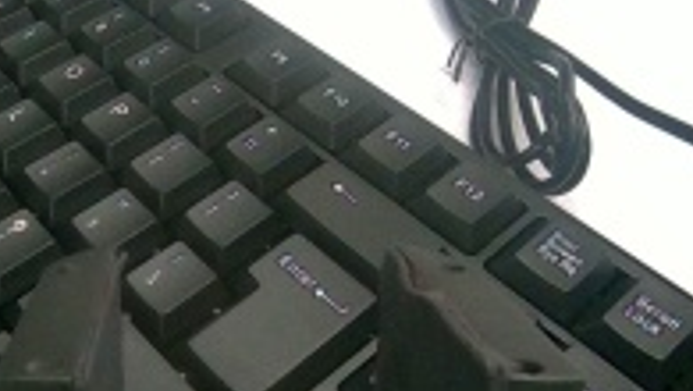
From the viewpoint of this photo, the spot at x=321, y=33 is 23.9 cm away.
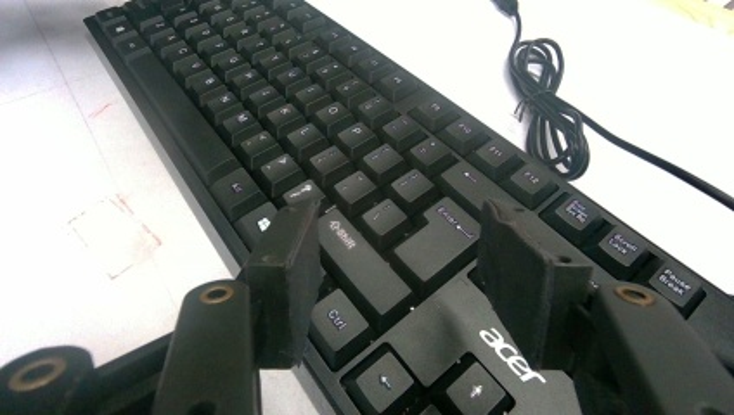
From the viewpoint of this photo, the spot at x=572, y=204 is 14.8 cm away.
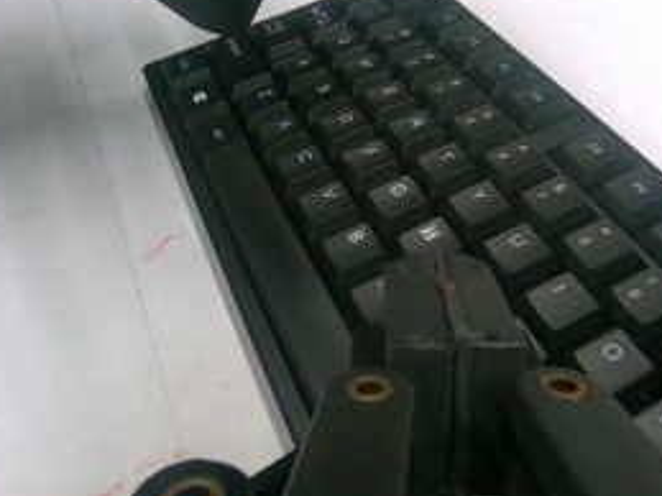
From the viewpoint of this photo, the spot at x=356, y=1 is 23.4 cm away.
